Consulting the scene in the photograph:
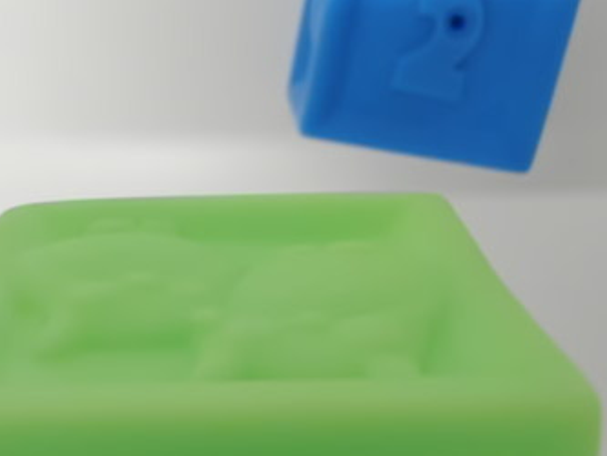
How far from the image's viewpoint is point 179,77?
0.832 ft

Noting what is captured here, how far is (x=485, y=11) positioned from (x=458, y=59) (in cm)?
1.1

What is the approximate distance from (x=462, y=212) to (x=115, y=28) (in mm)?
111

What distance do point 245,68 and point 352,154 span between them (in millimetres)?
39

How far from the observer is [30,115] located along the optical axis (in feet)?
0.833

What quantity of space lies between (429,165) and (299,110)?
59 mm

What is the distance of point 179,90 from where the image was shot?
0.835 ft

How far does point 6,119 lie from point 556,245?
0.531ft

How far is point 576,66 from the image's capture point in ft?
0.852

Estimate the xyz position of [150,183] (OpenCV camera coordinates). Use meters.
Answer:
(-0.044, -0.013, 0.262)

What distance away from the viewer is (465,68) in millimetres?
207

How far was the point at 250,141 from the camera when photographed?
0.853 ft

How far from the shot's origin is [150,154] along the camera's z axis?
0.259m

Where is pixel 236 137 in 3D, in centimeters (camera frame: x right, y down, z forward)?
(-1.9, -2.6, 25.9)

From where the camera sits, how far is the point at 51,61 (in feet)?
0.821

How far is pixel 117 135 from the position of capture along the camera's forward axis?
25.7 cm

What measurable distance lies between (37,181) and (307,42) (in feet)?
0.294

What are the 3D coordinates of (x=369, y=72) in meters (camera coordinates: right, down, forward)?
(0.014, -0.035, 0.206)
